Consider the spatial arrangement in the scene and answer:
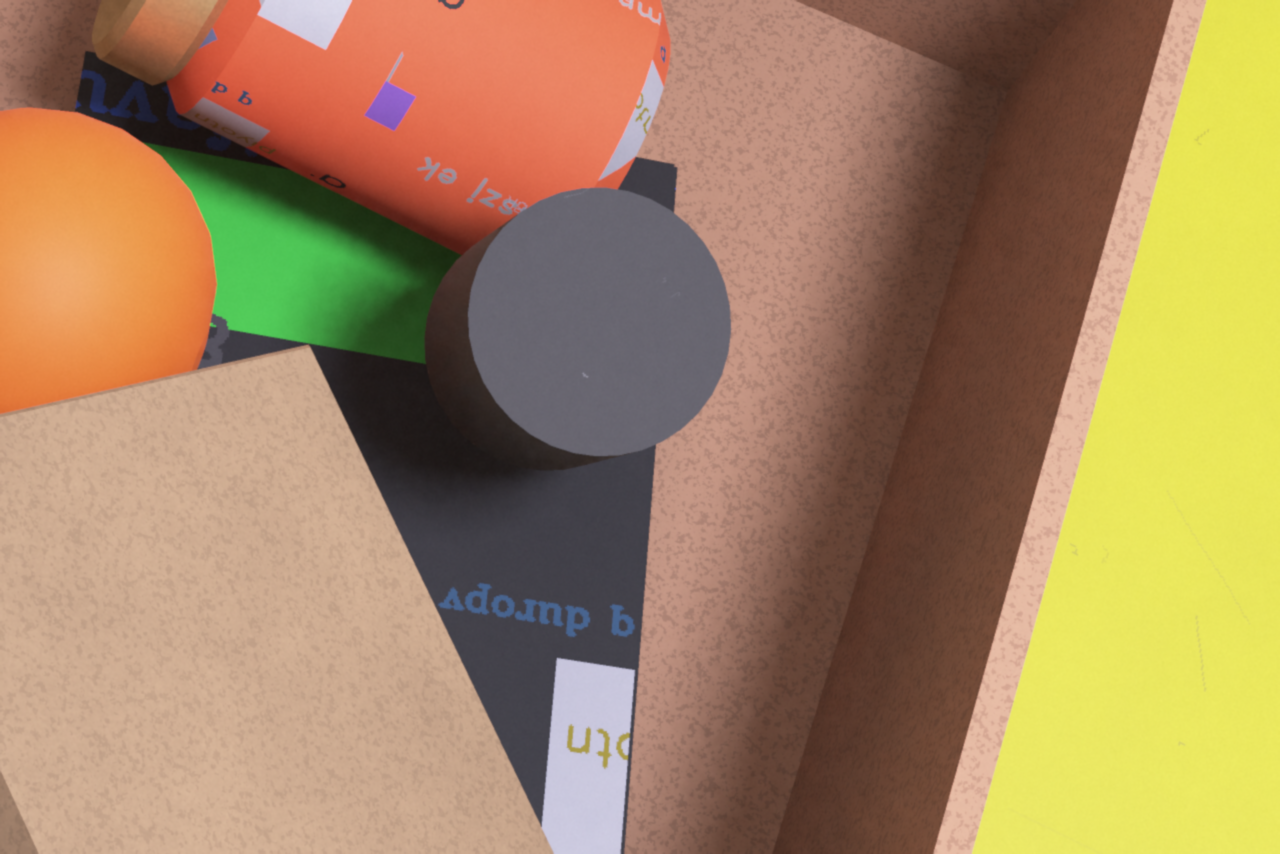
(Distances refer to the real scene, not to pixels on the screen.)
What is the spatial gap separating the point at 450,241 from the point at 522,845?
0.132m

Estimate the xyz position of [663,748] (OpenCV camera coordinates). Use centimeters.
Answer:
(0.5, 6.4, 58.0)

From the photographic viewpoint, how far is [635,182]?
2.011 feet

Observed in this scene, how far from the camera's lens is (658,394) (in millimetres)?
509

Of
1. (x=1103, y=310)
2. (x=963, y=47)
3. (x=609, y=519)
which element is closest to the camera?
(x=1103, y=310)

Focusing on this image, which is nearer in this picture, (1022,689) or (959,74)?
(1022,689)

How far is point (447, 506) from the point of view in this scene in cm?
57.4

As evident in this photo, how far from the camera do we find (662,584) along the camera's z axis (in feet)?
1.947

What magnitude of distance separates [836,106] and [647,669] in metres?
0.141

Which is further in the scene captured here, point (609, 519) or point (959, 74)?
point (959, 74)

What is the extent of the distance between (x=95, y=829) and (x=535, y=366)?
12.2cm

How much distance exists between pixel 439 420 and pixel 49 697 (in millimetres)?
164

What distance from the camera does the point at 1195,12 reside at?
53.5 centimetres

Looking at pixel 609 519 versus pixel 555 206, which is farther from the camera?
pixel 609 519

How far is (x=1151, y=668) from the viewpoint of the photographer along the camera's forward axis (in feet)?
2.028

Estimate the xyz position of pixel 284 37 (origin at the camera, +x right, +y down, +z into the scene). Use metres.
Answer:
(-0.064, -0.070, 0.528)

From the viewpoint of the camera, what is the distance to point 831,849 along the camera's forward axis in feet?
1.735

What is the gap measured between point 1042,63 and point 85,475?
0.869ft

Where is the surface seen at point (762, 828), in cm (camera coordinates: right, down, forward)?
(2.4, 8.0, 57.9)

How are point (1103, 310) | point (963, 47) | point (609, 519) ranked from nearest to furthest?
1. point (1103, 310)
2. point (609, 519)
3. point (963, 47)

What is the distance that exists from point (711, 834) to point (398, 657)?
0.112 metres

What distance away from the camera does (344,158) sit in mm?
546

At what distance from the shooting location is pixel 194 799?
1.445ft
